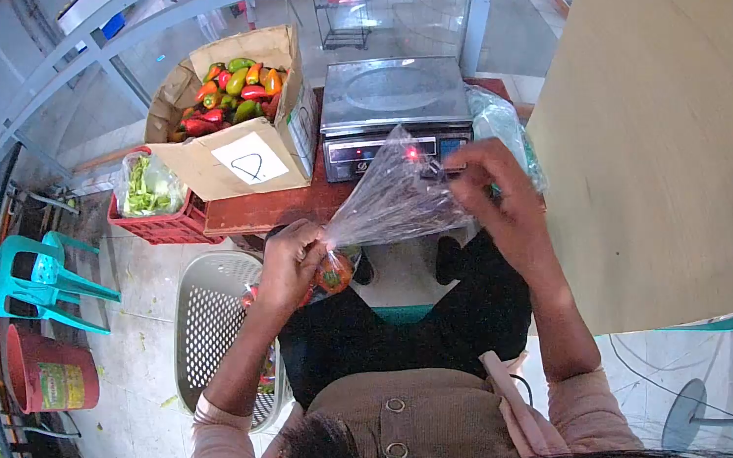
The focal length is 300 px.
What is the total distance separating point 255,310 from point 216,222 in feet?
1.54

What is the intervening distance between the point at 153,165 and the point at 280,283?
813 mm

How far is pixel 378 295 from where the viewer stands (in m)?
1.03

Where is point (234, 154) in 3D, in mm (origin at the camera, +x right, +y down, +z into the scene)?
(-257, -141, 534)

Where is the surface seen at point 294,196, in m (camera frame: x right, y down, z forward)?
(-0.172, -0.076, 0.708)

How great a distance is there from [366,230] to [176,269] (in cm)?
116.0

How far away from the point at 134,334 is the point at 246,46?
130.6 centimetres

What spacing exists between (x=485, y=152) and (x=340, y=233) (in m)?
0.22

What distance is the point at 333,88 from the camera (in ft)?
2.20

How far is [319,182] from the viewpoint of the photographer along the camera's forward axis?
2.354 feet

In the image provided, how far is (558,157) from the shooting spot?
54.5 centimetres

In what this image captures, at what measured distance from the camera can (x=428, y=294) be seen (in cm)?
97.5

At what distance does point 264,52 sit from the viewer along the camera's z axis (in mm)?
655

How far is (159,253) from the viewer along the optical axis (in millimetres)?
1179

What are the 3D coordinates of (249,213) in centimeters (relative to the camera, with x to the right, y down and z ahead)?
(-29.1, -3.7, 71.0)

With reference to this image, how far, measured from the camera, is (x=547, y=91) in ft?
1.75

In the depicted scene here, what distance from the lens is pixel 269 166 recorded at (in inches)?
23.69

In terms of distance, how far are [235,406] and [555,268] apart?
0.39 m
